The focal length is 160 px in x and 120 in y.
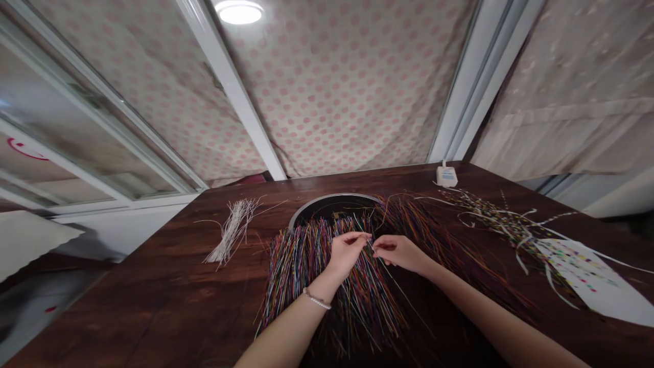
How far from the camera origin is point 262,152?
65.8cm

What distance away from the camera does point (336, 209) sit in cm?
51.4

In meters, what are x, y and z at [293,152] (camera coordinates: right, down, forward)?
(-0.173, -0.202, 0.725)

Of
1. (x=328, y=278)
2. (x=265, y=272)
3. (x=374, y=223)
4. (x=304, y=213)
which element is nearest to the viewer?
(x=328, y=278)

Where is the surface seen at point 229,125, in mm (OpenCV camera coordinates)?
(-395, -310, 623)

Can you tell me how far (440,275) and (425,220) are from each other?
0.197m

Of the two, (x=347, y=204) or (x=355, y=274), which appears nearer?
(x=355, y=274)

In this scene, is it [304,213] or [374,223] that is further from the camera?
[304,213]

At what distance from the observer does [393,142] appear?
0.755 metres

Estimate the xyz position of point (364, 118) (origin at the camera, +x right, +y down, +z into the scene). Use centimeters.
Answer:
(13.1, -36.3, 65.4)

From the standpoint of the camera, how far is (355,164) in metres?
0.810

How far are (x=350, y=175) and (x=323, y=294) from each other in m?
0.572

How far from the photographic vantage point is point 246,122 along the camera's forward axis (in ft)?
1.869

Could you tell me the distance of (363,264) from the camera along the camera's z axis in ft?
1.106

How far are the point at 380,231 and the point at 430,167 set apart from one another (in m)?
0.532

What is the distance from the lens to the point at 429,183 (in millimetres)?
589

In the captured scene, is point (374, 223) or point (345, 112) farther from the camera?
point (345, 112)

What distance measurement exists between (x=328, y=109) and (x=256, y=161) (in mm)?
424

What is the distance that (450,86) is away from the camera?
57.9 cm

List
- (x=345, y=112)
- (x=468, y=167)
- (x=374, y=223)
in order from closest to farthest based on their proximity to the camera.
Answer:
(x=374, y=223) → (x=345, y=112) → (x=468, y=167)

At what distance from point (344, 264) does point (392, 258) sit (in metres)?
0.092

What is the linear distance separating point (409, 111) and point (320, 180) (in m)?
0.521

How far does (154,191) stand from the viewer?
86.8 cm
